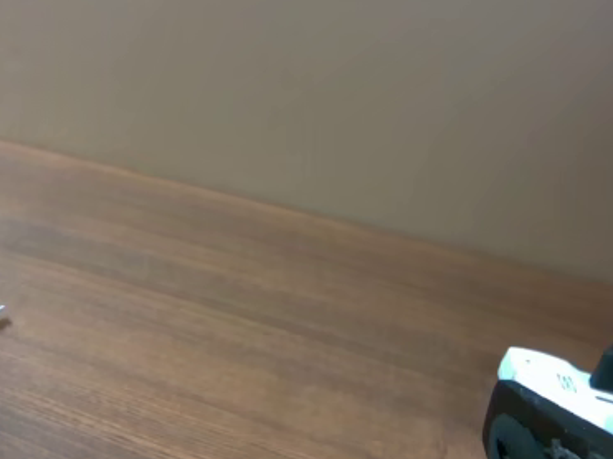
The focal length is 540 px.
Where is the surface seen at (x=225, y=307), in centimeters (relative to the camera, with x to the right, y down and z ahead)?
(-6.7, 6.4, 43.6)

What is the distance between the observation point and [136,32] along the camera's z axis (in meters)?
0.577

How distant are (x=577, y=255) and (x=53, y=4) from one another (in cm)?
65.0

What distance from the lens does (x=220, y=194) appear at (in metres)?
0.638

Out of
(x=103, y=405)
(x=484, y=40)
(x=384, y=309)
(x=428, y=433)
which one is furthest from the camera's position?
(x=484, y=40)

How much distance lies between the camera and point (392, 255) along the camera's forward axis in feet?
1.923

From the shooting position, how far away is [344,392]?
1.251 feet

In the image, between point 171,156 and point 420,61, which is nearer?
point 420,61

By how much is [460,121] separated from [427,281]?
171mm

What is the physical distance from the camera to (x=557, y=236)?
0.620 m

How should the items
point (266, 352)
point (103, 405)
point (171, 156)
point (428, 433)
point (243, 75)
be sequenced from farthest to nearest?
point (171, 156) → point (243, 75) → point (266, 352) → point (428, 433) → point (103, 405)

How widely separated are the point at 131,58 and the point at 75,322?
1.128ft

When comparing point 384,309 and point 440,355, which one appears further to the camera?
point 384,309

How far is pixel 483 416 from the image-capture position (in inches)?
15.48

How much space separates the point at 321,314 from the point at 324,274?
0.221 ft

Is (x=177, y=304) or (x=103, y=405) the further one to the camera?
(x=177, y=304)

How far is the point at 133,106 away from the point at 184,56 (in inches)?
3.54

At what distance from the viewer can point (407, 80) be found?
22.38 inches

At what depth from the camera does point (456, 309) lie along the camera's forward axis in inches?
20.20

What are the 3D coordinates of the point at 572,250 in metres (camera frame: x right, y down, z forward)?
(0.283, 0.021, 0.624)

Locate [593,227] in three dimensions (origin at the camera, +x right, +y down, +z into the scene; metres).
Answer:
(0.298, -0.004, 0.611)

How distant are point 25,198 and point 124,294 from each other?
0.652ft

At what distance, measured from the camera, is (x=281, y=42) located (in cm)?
56.5
